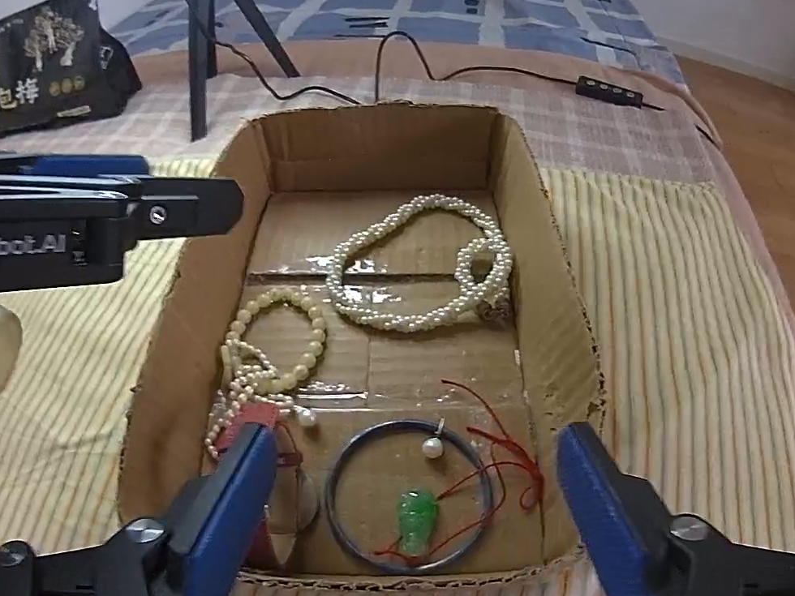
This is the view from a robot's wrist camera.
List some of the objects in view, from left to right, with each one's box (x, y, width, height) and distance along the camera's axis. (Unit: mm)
cardboard box: [118, 104, 486, 483], 326 mm
white pearl necklace: [205, 287, 122, 172], 228 mm
red string: [373, 379, 171, 184], 201 mm
green jade pendant: [398, 489, 41, 70], 196 mm

